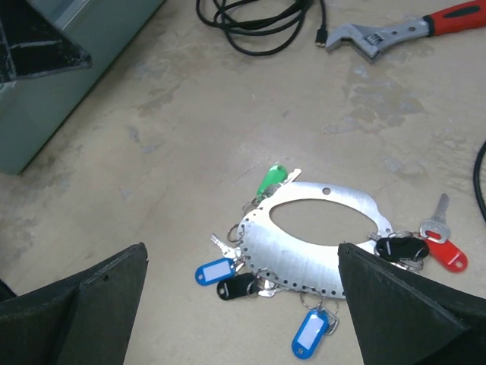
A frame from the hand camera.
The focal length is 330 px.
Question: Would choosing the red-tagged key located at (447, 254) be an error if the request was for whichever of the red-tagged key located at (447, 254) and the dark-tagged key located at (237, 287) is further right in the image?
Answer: no

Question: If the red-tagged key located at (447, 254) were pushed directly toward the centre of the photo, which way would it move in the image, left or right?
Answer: left

